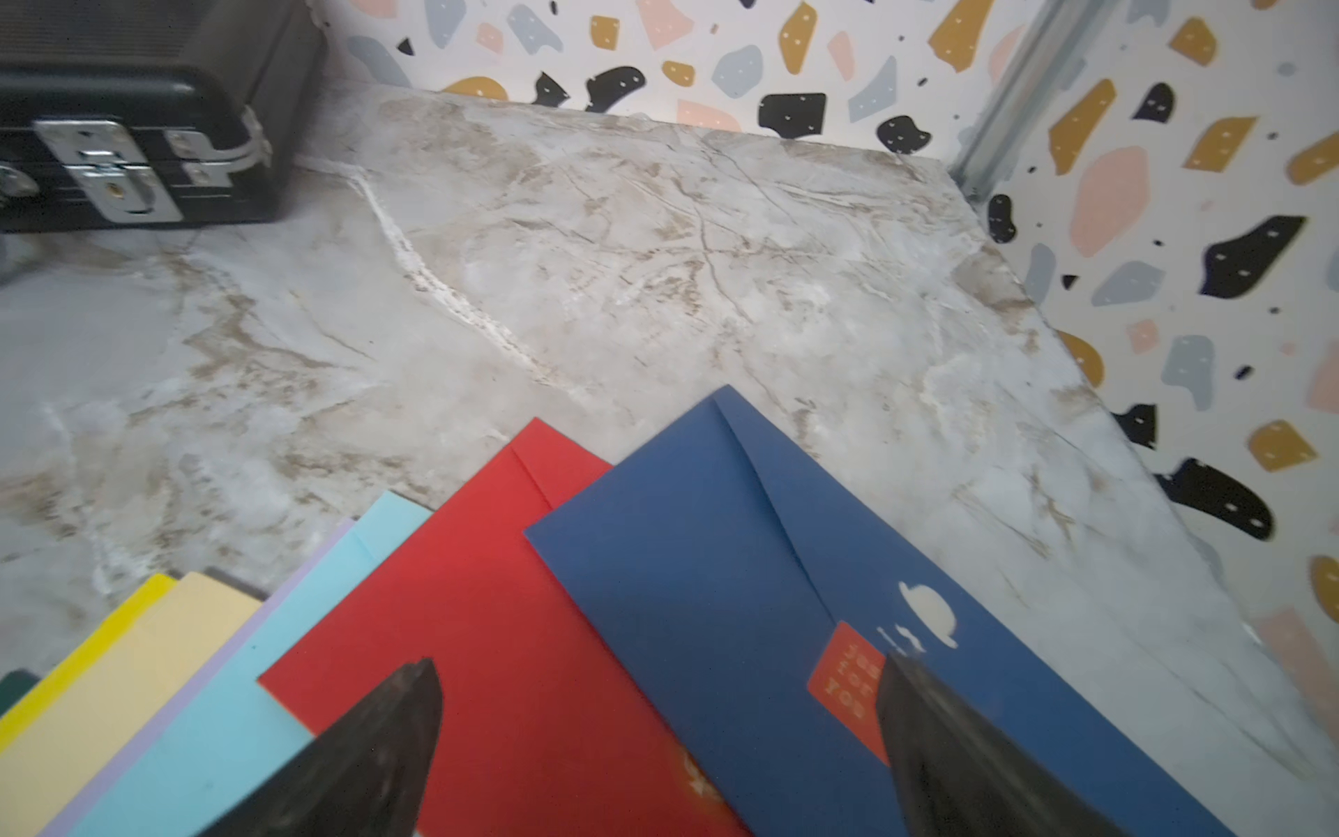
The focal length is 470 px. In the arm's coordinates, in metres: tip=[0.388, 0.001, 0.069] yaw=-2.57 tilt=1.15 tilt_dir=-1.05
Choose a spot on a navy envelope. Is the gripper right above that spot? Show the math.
Navy envelope: at (724, 550)
Where the gripper would land: (639, 726)
Offset right in the picture ~ 0.029 m
Offset up in the picture ~ 0.052 m
Picture right, in the arm's axes = (cos(yaw), sin(yaw)) = (cos(-2.57), sin(-2.57)) = (-0.841, -0.541)
Picture up, in the arm's axes = (-sin(yaw), cos(yaw)) = (0.541, -0.841)
Move = offset right * picture right + offset up * picture up = 0.029 * (-0.841, -0.541) + 0.052 * (0.541, -0.841) = (0.004, -0.059) m
Goal = tip + move = (0.388, 0.001) + (0.004, -0.059) = (0.392, -0.058) m
Distance to move = sqrt(0.004**2 + (-0.059)**2) = 0.059 m
Lined up (within 0.02 m)? 0.059 >= 0.02, so no
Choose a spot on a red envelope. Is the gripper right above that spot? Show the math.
Red envelope: at (492, 616)
Where the gripper would land: (639, 726)
Offset right in the picture ~ -0.048 m
Offset up in the picture ~ 0.026 m
Picture right, in the arm's axes = (cos(yaw), sin(yaw)) = (cos(-2.57), sin(-2.57)) = (-0.841, -0.541)
Picture up, in the arm's axes = (-sin(yaw), cos(yaw)) = (0.541, -0.841)
Move = offset right * picture right + offset up * picture up = -0.048 * (-0.841, -0.541) + 0.026 * (0.541, -0.841) = (0.054, 0.004) m
Goal = tip + move = (0.388, 0.001) + (0.054, 0.004) = (0.442, 0.005) m
Distance to move = sqrt(0.054**2 + 0.004**2) = 0.054 m
Lined up (within 0.02 m)? 0.054 >= 0.02, so no
